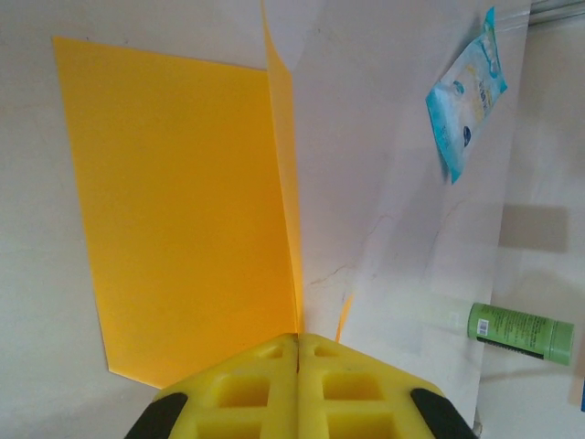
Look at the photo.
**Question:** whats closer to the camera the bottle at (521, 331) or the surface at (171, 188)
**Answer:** The surface at (171, 188)

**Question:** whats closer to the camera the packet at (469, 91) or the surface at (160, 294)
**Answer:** The surface at (160, 294)

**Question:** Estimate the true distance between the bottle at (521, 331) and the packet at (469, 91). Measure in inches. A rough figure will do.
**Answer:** 11 inches

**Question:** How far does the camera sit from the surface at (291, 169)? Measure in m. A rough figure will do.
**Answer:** 0.17 metres

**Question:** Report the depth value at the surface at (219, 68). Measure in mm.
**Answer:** 137 millimetres

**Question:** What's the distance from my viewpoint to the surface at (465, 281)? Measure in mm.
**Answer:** 440 millimetres

